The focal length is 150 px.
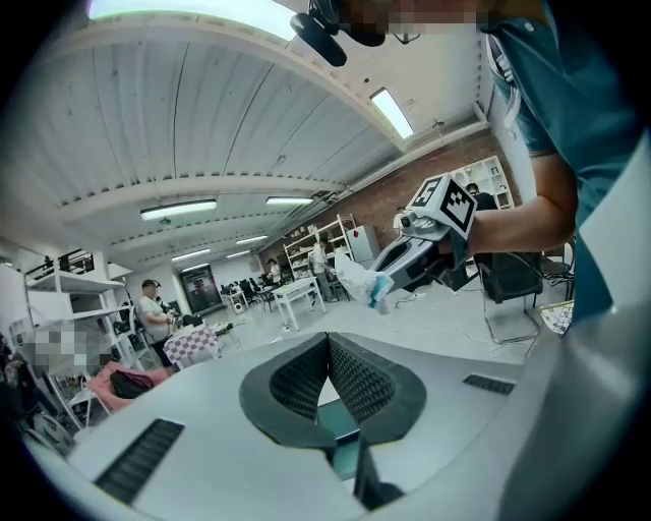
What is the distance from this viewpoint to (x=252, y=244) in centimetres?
566.6

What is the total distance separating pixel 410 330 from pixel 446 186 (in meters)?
2.132

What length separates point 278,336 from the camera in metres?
2.799

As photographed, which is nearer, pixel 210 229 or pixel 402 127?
pixel 402 127

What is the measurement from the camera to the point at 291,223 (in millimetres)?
5516

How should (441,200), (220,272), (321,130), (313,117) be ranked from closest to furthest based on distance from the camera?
(441,200) < (313,117) < (321,130) < (220,272)

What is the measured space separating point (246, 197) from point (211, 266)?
3869 mm

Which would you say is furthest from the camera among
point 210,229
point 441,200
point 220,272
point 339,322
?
point 220,272

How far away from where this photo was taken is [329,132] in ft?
6.950

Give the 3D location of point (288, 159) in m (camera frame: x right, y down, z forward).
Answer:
(-0.682, -1.804, 2.505)

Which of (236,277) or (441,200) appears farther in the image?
(236,277)

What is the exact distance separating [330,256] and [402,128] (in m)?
3.800

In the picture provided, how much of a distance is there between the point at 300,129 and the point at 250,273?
5726 millimetres

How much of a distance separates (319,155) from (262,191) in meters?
1.395

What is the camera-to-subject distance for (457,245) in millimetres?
150

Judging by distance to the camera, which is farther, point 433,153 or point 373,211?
point 373,211

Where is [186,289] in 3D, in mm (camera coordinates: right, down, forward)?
(-5667, 1321, 4948)

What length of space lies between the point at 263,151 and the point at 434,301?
364.4 cm

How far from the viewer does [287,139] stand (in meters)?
2.007

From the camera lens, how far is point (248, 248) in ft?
18.668

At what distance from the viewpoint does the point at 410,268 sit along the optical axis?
16.6cm

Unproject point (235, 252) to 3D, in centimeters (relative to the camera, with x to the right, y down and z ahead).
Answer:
(-355.0, -17.3, 555.8)

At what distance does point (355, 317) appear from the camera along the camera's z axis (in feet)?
8.651
